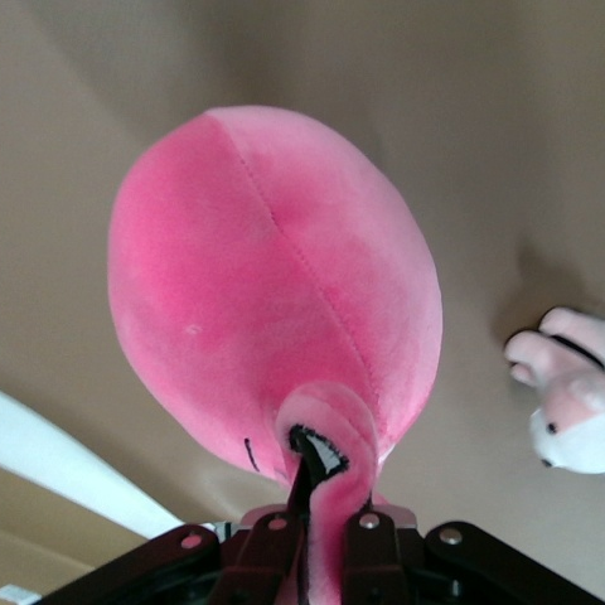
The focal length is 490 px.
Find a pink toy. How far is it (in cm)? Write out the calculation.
Pixel: (589, 427)
Edge pixels: (558, 307), (598, 473)
Apparent size = sqrt((598 - 558)^2 + (473 - 307)^2) = 171 px
Physical size ≈ 18.7 cm
Depth = focal length * physical size / apparent size = 490 * 18.7 / 171 = 53.6 cm
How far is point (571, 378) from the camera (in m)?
0.51
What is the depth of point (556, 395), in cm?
51.7
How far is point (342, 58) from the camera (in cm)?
36.4
